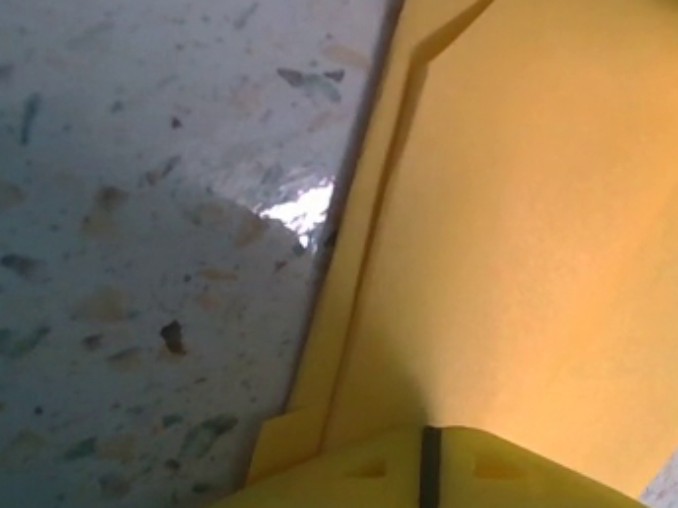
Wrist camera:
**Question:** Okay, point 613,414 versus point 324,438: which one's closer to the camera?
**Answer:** Point 324,438.

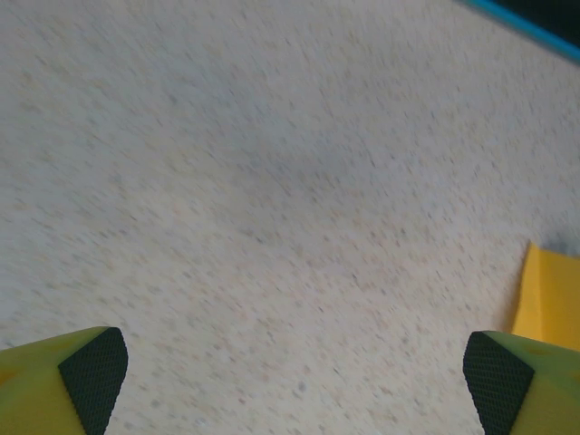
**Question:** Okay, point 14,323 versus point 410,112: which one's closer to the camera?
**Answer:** Point 14,323.

